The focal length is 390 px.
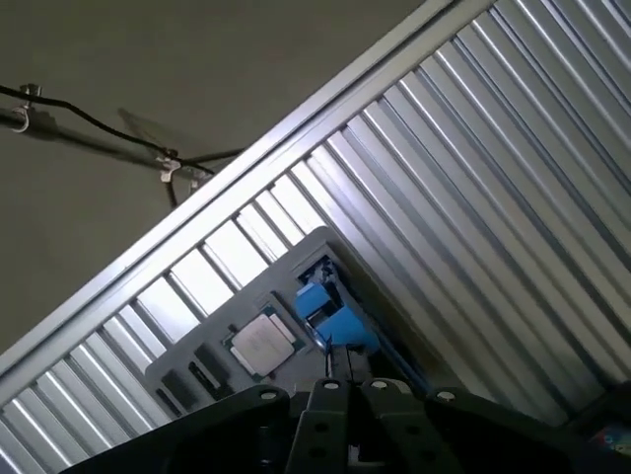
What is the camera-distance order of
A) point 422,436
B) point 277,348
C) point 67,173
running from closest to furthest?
point 422,436 → point 277,348 → point 67,173

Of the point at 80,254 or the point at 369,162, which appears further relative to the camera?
the point at 80,254

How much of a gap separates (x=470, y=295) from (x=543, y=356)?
0.08m

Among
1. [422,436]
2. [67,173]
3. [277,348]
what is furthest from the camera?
[67,173]

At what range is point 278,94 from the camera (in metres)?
1.10

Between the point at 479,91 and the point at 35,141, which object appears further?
the point at 35,141

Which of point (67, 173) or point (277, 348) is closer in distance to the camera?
point (277, 348)

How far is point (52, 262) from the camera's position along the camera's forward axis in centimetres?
112.7

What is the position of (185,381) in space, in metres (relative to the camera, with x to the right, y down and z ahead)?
(-0.110, 0.118, 0.331)

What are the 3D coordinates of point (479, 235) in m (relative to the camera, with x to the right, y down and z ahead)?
(0.141, -0.006, 0.332)

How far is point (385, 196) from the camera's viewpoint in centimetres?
33.2

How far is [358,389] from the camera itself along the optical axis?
0.376 ft

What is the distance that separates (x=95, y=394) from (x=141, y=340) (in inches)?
2.61

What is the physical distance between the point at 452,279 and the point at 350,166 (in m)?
0.13

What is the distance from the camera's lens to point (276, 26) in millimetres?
1096

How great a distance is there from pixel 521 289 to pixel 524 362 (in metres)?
0.06

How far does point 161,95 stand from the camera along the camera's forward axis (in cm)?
110.8

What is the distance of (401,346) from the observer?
0.33 metres

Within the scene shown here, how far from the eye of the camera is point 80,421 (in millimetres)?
346

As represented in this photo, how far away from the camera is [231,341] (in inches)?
12.66

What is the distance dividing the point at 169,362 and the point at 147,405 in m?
0.05

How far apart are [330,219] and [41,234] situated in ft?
3.71

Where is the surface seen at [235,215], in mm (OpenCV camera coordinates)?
(-68, -23, 336)
